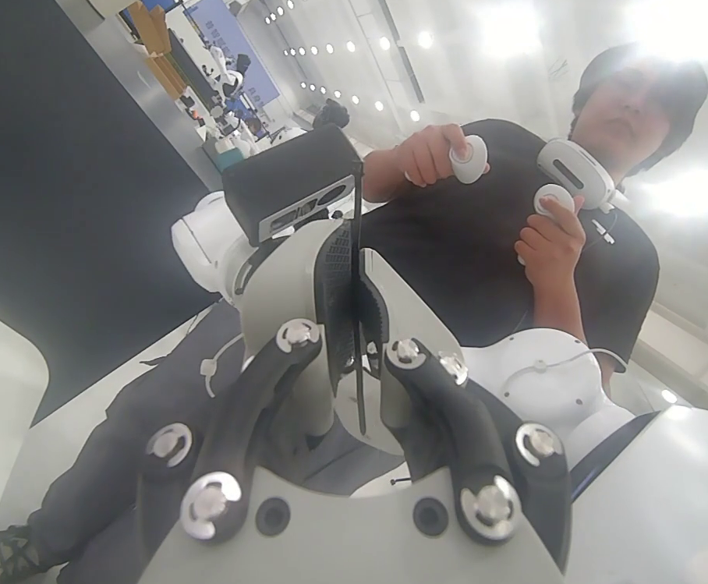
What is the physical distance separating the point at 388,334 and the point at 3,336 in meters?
0.538

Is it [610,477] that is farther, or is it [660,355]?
[660,355]

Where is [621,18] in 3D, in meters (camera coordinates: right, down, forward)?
(2.499, -2.530, 3.062)

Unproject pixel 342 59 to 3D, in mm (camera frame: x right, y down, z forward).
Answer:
(-215, -4347, 6591)

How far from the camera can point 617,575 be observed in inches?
10.22

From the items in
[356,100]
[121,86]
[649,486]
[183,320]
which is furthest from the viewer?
[356,100]

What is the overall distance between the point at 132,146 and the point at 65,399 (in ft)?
1.924

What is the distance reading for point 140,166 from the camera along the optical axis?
61.9 cm

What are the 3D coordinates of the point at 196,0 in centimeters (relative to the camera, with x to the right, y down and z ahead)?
(-236.5, -434.5, 508.3)

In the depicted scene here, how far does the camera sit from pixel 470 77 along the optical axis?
4.991 metres

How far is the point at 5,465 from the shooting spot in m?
0.360

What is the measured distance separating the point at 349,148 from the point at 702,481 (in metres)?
0.360

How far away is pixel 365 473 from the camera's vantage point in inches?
21.34

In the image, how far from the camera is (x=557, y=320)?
0.532 metres

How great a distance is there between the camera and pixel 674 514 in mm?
263

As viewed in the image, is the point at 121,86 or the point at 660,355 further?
the point at 660,355

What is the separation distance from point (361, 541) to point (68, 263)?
31.40 inches

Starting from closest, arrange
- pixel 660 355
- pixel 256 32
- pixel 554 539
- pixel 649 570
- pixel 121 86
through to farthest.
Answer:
pixel 554 539
pixel 649 570
pixel 121 86
pixel 660 355
pixel 256 32

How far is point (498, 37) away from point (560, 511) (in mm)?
5536

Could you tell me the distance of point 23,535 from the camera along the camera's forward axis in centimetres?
83.6

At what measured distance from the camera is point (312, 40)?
6.345m

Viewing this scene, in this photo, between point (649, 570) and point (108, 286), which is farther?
point (108, 286)

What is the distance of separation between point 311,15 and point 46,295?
734.9 cm
